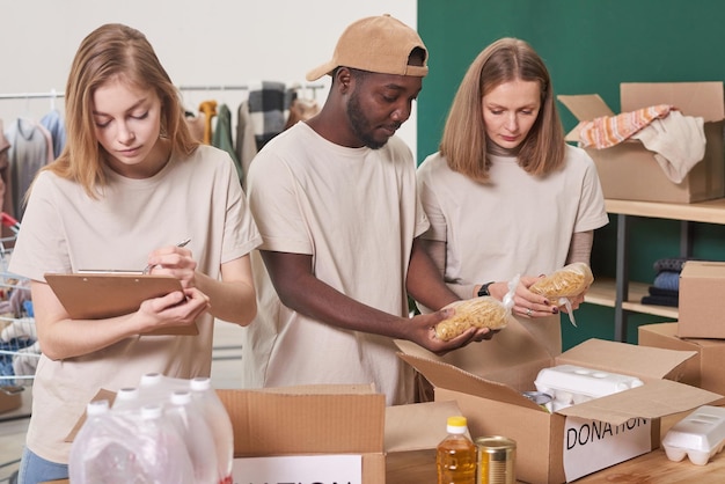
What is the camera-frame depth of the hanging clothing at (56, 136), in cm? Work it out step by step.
Edges: (45, 114), (61, 154)
Actual span parallel to the image plane ≈ 20.9 cm
Apparent span = √((61 − 45)² + (154 − 114)²) = 43 px
Focal length ≈ 960 px
Depth = focal length × actual span ÷ apparent span = 960 × 20.9 ÷ 43 = 466.6 cm
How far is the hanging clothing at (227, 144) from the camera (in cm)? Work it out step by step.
Edges: (225, 104), (242, 183)
Actual span parallel to the image plane ≈ 42.5 cm
Apparent span = √((242 − 225)² + (183 − 104)²) = 81 px
Depth = focal length × actual span ÷ apparent span = 960 × 42.5 ÷ 81 = 503.7 cm
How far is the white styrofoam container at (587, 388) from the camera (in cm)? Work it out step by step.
Edges: (551, 407), (643, 381)
Actual span parallel to the image plane ≈ 18.3 cm
Apparent span = √((643 − 551)² + (407 − 381)²) = 96 px
Depth = focal length × actual span ÷ apparent span = 960 × 18.3 ÷ 96 = 183.0 cm
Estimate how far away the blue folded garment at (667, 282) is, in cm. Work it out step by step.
Edges: (653, 281), (679, 281)
Actual span parallel to the image plane ≈ 10.1 cm
Apparent span = 679 − 653 = 26 px
Depth = focal length × actual span ÷ apparent span = 960 × 10.1 ÷ 26 = 372.9 cm
